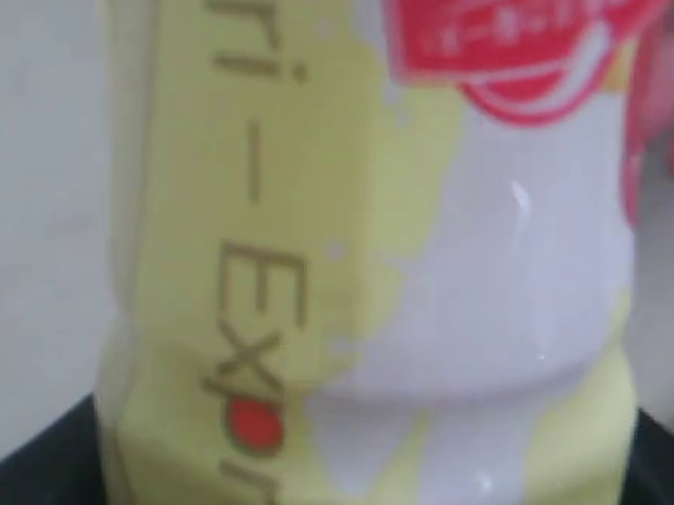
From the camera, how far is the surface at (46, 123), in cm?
28.6 cm
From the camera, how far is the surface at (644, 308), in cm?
27.7 cm
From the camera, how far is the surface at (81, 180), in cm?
28.7 cm
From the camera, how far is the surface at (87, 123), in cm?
28.5 cm
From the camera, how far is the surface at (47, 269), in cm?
28.9 cm
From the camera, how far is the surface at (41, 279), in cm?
29.0 cm
